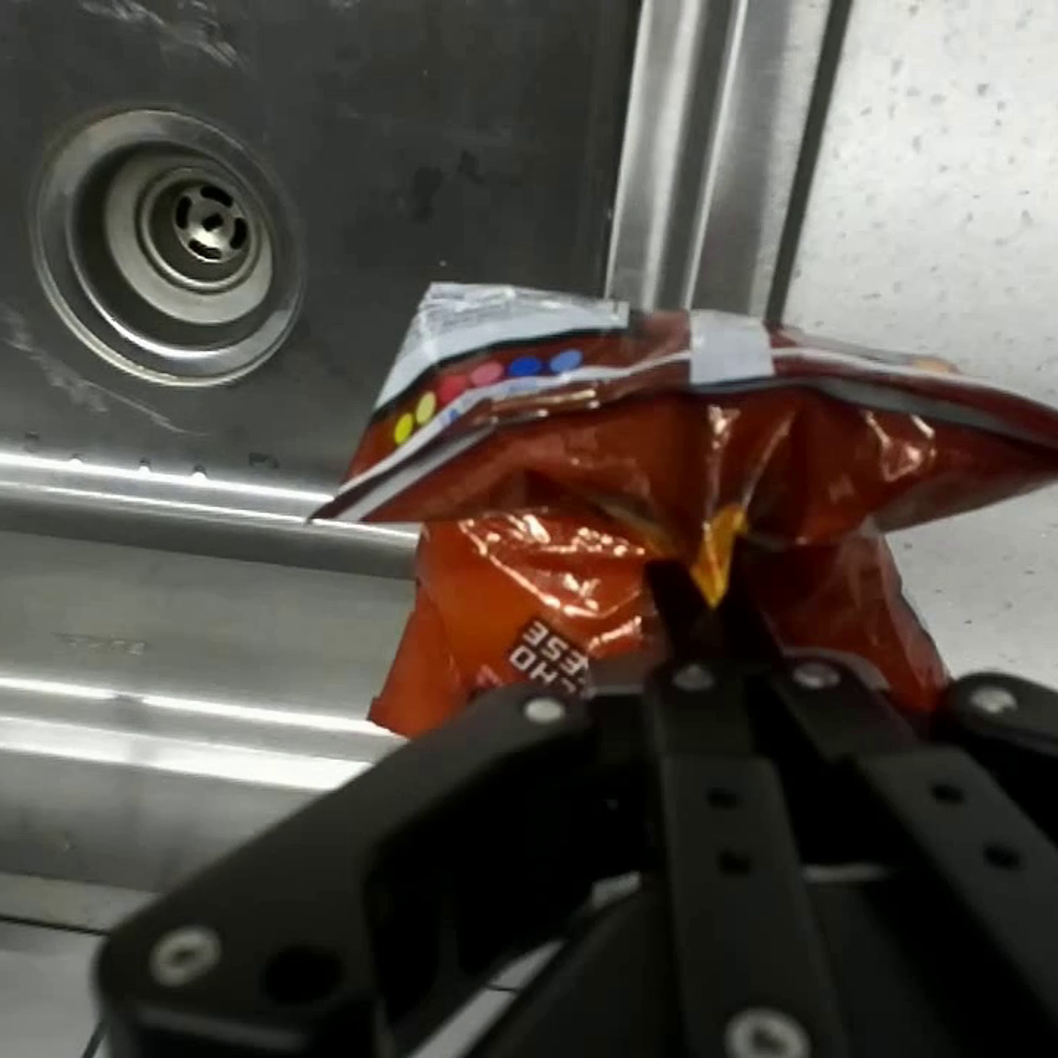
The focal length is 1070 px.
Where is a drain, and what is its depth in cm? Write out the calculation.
Position in the image: (166, 247)
Endpoints: (166, 110), (166, 382)
Span in pixels = 382 − 110 = 272 px
Real span ≈ 11.6 cm
Depth = focal length × real span / span in pixels = 1070 × 11.6 / 272 = 45.6 cm
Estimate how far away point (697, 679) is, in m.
0.123
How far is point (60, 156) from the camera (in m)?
0.440
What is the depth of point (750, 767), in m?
0.100
